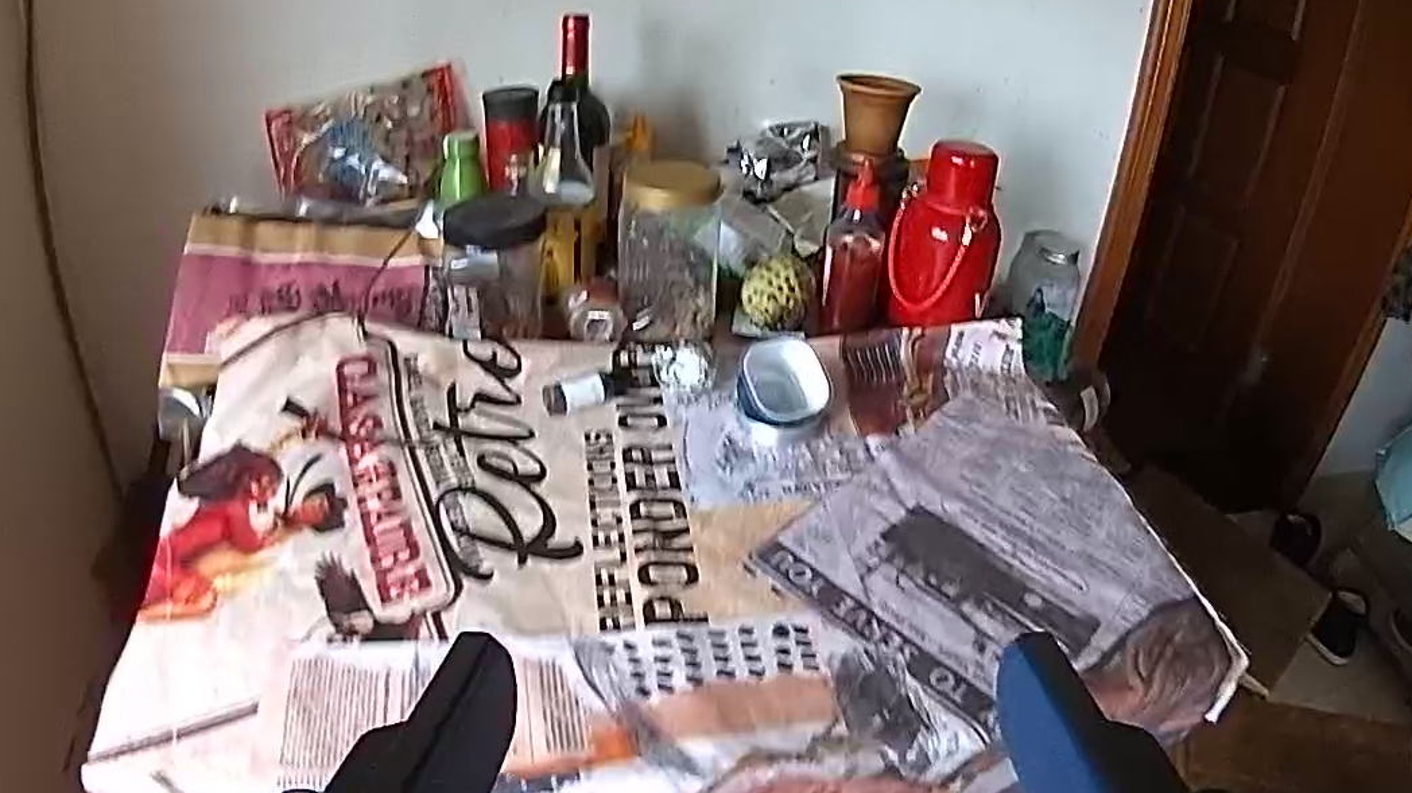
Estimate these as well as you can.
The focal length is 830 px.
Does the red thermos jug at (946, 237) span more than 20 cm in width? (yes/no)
no
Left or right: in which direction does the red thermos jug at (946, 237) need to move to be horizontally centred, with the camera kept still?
left
